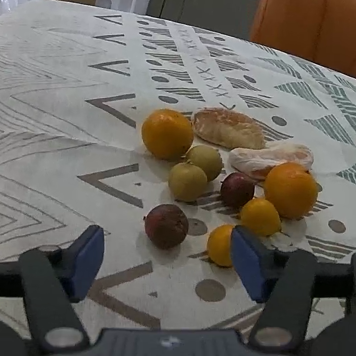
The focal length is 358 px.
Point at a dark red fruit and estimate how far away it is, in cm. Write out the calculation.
Position in the image: (165, 225)
Endpoints: (153, 208), (180, 243)
Span in pixels = √((180 - 153)² + (243 - 208)²) = 44 px
Physical span ≈ 2.5 cm
Distance = focal length · physical span / span in pixels = 358 · 2.5 / 44 = 20.3 cm
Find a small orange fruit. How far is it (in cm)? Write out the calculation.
Position in the image: (220, 244)
Endpoints: (218, 266), (221, 225)
Span in pixels = √((221 - 218)² + (266 - 225)²) = 41 px
Physical span ≈ 2.4 cm
Distance = focal length · physical span / span in pixels = 358 · 2.4 / 41 = 21.0 cm
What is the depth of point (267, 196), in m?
0.253
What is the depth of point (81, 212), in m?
0.203
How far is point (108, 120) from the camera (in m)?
0.281
